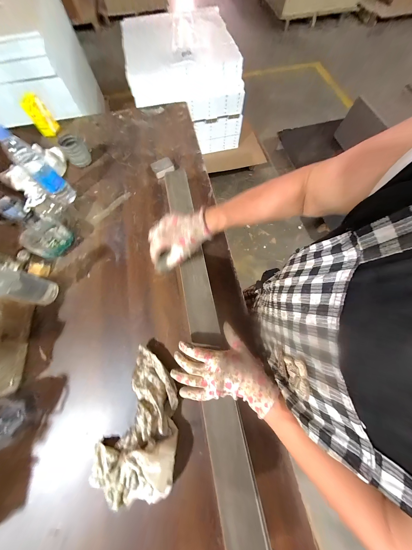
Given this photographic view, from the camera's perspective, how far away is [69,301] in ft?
1.57

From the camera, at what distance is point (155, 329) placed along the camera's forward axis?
18.07 inches

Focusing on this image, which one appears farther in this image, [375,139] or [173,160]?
[173,160]

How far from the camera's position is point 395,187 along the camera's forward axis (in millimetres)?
156

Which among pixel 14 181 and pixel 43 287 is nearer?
pixel 43 287

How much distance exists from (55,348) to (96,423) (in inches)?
8.01

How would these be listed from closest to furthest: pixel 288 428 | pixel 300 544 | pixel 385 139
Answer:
pixel 385 139 < pixel 288 428 < pixel 300 544

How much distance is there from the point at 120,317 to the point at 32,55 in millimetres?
1549

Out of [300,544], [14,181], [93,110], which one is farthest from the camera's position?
[93,110]

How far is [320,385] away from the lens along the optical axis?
200 millimetres

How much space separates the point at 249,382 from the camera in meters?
0.29

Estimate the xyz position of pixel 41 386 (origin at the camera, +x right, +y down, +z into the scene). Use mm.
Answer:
(-383, 261, 410)

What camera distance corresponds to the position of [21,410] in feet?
1.21

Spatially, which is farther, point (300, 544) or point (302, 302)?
point (300, 544)

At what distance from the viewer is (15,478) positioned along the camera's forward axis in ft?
1.21

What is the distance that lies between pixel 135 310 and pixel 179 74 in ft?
4.92

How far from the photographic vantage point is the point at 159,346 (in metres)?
0.44

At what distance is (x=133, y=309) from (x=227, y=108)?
1.56 m

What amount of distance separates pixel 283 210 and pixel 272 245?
1138 millimetres

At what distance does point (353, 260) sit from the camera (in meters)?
0.18

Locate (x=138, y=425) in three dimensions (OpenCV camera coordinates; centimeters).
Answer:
(-13.5, 30.3, 35.6)

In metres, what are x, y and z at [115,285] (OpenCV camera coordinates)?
(-0.252, 0.029, 0.490)

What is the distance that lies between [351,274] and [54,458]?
63.5 cm
